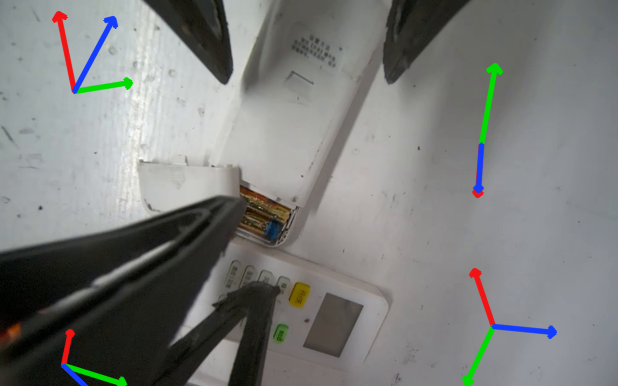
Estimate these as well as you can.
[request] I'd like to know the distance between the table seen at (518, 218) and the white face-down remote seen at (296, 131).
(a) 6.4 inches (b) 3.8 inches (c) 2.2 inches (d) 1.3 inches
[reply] (a)
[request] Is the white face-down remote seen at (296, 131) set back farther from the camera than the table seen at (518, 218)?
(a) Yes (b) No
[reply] (b)
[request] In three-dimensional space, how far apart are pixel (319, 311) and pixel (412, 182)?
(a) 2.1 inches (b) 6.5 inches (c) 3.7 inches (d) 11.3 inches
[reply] (c)
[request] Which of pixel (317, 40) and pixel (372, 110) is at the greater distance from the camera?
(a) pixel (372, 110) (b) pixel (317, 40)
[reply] (a)
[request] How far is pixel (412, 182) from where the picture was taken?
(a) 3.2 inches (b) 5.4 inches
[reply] (b)
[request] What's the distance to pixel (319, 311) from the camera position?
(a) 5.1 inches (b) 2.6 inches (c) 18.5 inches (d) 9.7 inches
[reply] (a)
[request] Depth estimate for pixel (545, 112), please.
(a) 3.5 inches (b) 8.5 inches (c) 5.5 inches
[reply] (c)
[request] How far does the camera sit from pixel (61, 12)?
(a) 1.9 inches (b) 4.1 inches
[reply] (b)
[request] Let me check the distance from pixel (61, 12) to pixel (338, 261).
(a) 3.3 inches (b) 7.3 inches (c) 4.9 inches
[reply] (b)
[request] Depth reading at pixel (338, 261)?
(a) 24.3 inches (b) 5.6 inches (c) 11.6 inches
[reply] (b)
